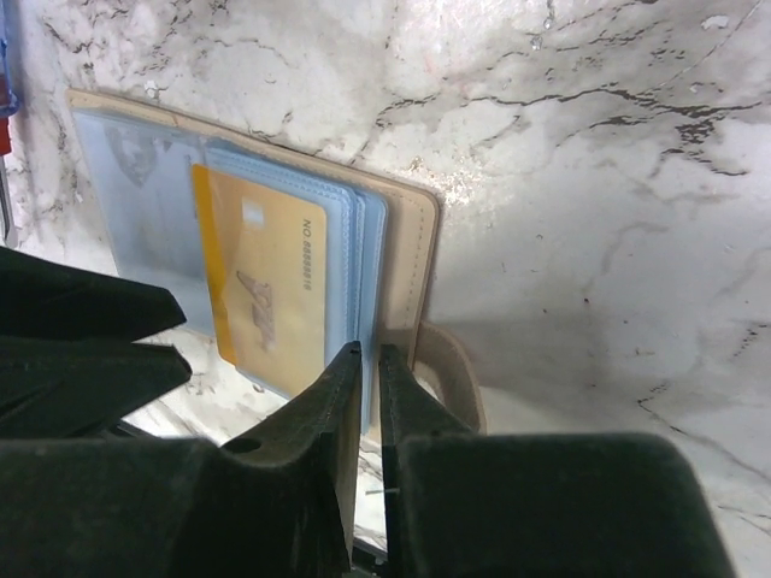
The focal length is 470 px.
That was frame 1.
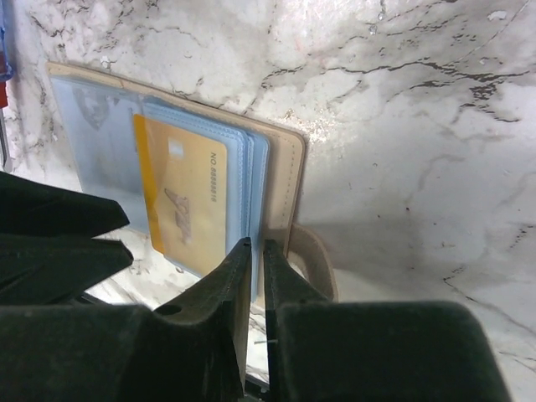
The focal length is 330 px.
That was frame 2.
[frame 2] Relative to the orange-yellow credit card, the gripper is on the right.
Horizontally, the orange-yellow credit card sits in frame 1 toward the left.
